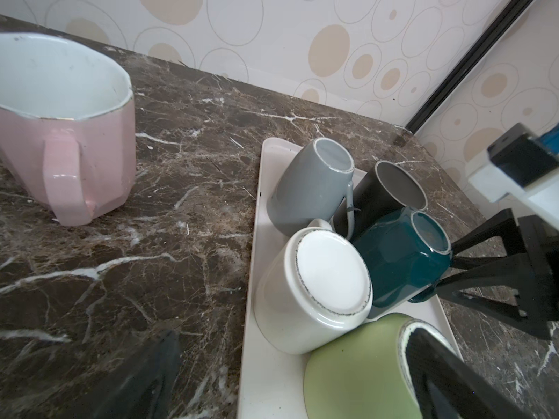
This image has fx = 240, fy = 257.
1. Once the picture is given a quarter turn to the right, is the green mug at pixel (355,374) positioned higher or lower than the pink mug at pixel (53,119)? Answer in JSON.
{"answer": "lower"}
2. If rows were numbered upward starting from the bottom edge, which of the pink mug at pixel (53,119) or the green mug at pixel (355,374) would be in a lower-numbered row? Answer in JSON.
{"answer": "the green mug"}
3. When a scanner sweeps this picture from top to bottom, does it reach the pink mug at pixel (53,119) earlier than the green mug at pixel (355,374)? Answer in JSON.
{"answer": "yes"}
4. To tap the pink mug at pixel (53,119) on the edge farthest from the gripper, which edge should the gripper aim for, right or left as seen by the camera? Answer in JSON.
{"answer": "left"}
